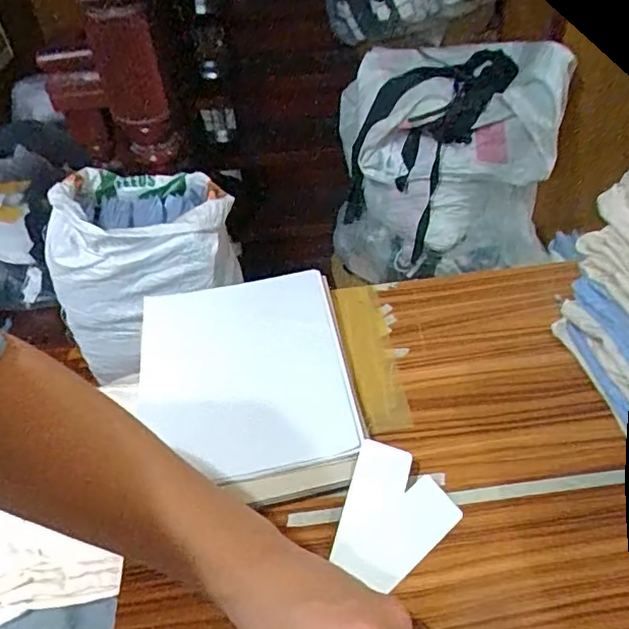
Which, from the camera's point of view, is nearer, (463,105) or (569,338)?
(569,338)

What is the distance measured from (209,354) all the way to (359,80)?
3.579 feet

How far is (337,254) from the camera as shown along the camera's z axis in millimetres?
1549

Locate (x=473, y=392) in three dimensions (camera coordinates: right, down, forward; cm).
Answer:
(15.8, 7.7, 56.4)

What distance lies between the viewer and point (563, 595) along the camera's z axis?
0.423 m

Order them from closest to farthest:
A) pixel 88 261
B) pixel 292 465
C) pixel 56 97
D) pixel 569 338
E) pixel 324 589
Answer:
pixel 324 589 < pixel 292 465 < pixel 569 338 < pixel 88 261 < pixel 56 97

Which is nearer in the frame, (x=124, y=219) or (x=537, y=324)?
(x=537, y=324)

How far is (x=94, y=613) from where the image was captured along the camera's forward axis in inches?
28.63

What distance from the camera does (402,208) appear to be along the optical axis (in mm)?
1387

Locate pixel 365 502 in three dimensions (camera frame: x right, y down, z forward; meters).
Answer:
(0.043, 0.158, 0.477)

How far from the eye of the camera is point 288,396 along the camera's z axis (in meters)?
0.542

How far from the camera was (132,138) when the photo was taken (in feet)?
4.491

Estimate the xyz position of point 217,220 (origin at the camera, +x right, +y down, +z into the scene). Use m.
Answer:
(-0.217, -0.210, 1.265)

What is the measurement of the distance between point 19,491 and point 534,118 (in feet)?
3.996

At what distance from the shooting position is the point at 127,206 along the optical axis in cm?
143.7

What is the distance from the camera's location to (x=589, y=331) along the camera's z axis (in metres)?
0.531

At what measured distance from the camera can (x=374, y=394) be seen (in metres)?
0.567

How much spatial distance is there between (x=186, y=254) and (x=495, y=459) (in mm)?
885

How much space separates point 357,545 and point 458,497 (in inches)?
3.82

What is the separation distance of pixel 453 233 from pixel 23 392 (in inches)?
45.79

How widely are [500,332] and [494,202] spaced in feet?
2.539

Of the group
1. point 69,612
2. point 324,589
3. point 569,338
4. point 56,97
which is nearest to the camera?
point 324,589

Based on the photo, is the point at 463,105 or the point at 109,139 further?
the point at 109,139
